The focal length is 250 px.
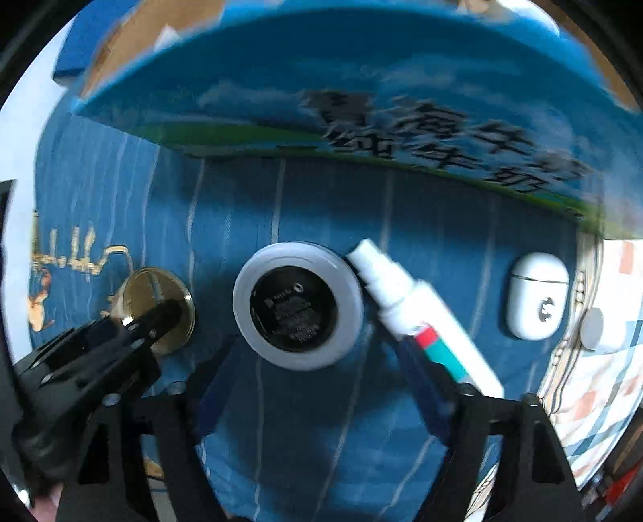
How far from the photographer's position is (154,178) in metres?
0.158

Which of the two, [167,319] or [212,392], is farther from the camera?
[167,319]

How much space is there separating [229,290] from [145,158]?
0.463 ft

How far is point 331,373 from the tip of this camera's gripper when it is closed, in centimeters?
4.1

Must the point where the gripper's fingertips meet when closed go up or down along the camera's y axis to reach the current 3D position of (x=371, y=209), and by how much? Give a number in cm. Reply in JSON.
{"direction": "up", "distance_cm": 7.3}

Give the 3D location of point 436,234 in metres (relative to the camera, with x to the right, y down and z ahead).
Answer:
(0.069, -0.022, 0.132)

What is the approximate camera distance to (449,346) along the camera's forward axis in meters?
0.116

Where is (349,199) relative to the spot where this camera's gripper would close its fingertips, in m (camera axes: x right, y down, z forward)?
(0.016, -0.079, 0.010)

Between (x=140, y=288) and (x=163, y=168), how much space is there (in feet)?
0.319

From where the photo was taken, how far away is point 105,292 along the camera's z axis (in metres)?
0.187

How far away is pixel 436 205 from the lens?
0.427ft

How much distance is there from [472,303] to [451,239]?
0.043 metres

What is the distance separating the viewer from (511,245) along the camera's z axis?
12.4 cm

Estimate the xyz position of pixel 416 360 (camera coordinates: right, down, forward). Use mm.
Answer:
(40, 36, 91)

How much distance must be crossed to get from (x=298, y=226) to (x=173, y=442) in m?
0.126

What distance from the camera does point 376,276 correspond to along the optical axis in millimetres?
129

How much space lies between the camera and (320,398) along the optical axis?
0.523 ft

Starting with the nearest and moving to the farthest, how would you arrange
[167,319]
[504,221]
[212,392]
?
[212,392], [504,221], [167,319]

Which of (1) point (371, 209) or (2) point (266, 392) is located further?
(2) point (266, 392)

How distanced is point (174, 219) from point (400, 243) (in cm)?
15.7

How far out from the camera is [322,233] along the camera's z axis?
0.472 feet

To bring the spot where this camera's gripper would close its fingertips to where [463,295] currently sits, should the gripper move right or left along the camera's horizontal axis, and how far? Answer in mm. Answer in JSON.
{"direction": "right", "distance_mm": 88}

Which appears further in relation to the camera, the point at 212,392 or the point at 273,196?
the point at 273,196

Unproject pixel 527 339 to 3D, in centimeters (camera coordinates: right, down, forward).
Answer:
(14.0, 4.5, 11.8)

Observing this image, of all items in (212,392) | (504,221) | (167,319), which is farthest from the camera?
(167,319)

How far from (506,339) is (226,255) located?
0.201 m

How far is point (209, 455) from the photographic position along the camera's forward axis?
19.4 centimetres
